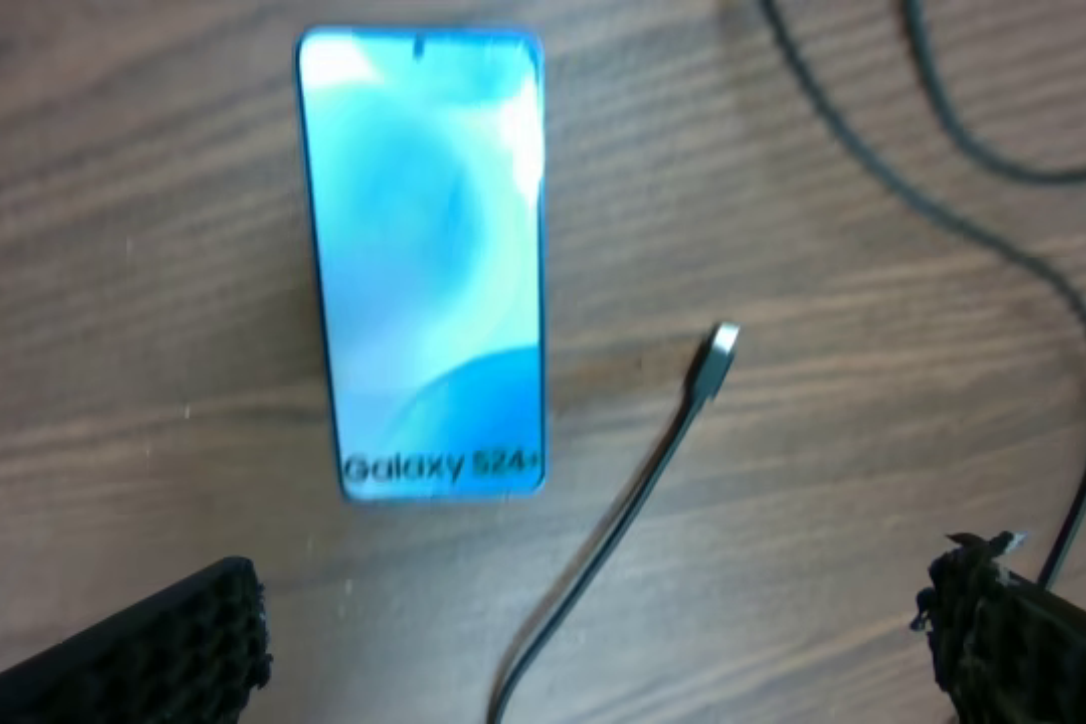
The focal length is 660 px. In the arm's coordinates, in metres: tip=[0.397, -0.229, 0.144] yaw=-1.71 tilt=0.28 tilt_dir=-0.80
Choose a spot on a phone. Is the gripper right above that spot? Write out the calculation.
Phone: at (423, 117)
Where the gripper would land: (508, 365)
Offset right in the picture ≈ -0.026 m
Offset up in the picture ≈ 0.081 m
Picture right, in the arm's axes = (cos(yaw), sin(yaw)) = (cos(-1.71), sin(-1.71)) = (-0.139, -0.990)
Picture up, in the arm's axes = (-sin(yaw), cos(yaw)) = (0.990, -0.139)
Move = offset right × picture right + offset up × picture up = -0.026 × (-0.139, -0.990) + 0.081 × (0.990, -0.139) = (0.084, 0.014) m
Target = tip + move = (0.397, -0.229) + (0.084, 0.014) = (0.481, -0.215) m
Distance to move = √(0.084² + 0.014²) = 0.085 m
Lined up (within 0.02 m)? 0.085 ≥ 0.02, so no
